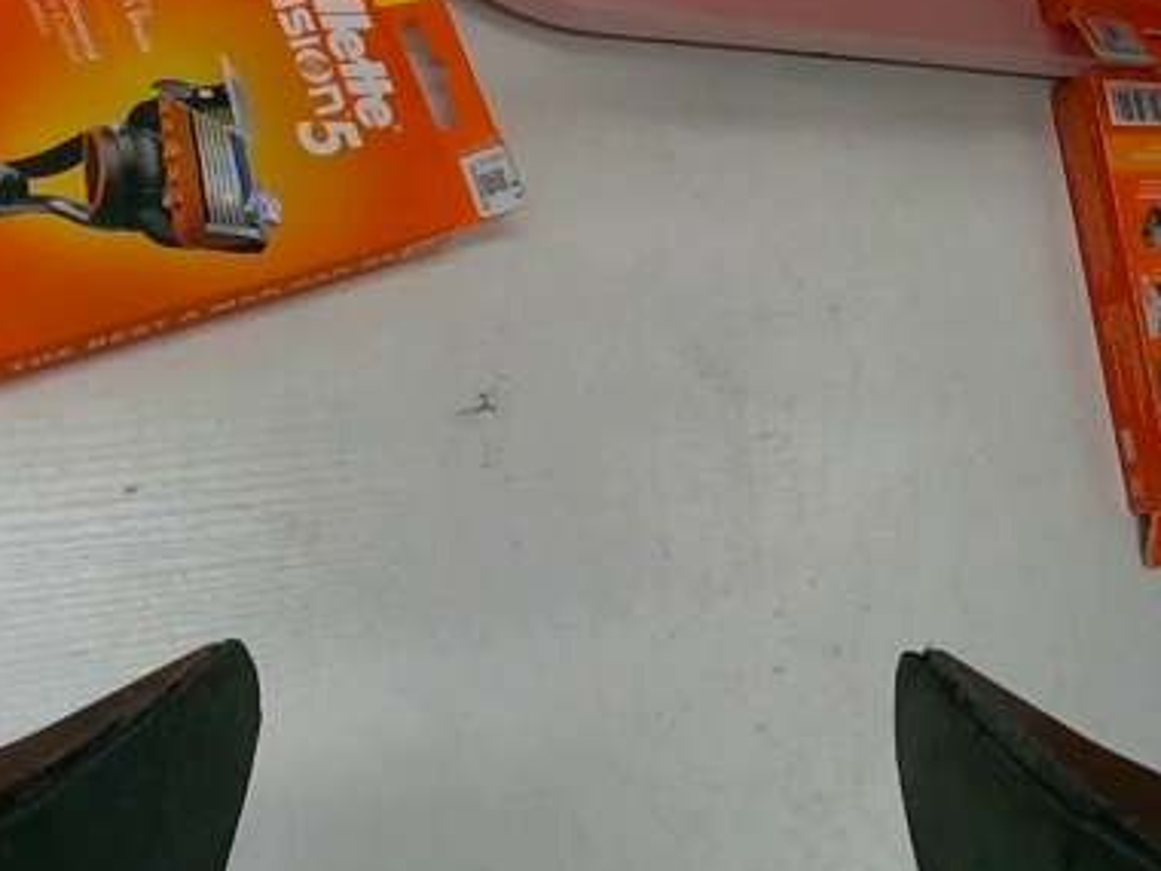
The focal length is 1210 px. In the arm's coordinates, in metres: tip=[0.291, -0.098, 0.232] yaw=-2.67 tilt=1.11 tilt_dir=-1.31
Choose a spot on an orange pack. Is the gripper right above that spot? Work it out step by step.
Orange pack: at (4, 178)
Where the gripper would land: (320, 714)
Error right in the image ~ -0.095 m
Error up in the image ~ 0.137 m
Image right, in the arm's axes = (cos(yaw), sin(yaw)) = (cos(-2.67), sin(-2.67)) = (-0.891, -0.454)
Image up, in the arm's axes = (-sin(yaw), cos(yaw)) = (0.454, -0.891)
Move = error right * image right + error up * image up = -0.095 * (-0.891, -0.454) + 0.137 * (0.454, -0.891) = (0.147, -0.079) m
Target = tip + move = (0.291, -0.098) + (0.147, -0.079) = (0.438, -0.177) m
Distance to move = sqrt(0.147**2 + (-0.079)**2) = 0.167 m
Lined up (within 0.02 m)? 0.167 >= 0.02, so no
